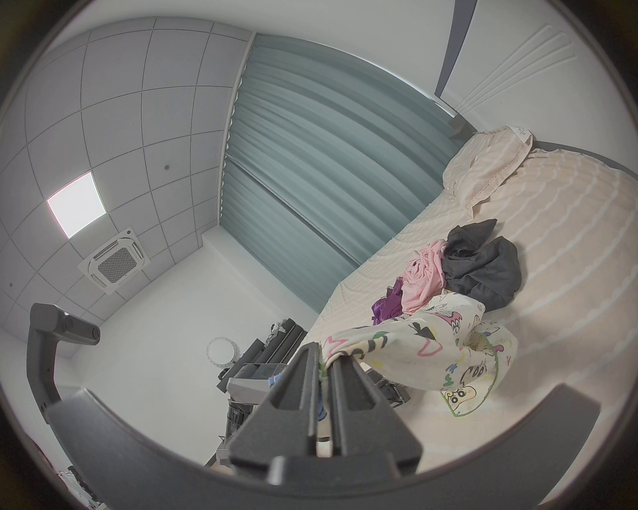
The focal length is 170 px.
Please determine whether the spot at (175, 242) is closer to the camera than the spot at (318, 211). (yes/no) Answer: No
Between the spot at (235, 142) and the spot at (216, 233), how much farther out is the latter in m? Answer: The spot at (216, 233) sits 1.24 metres further back.
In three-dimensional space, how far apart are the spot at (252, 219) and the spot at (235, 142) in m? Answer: roughly 1.20 metres
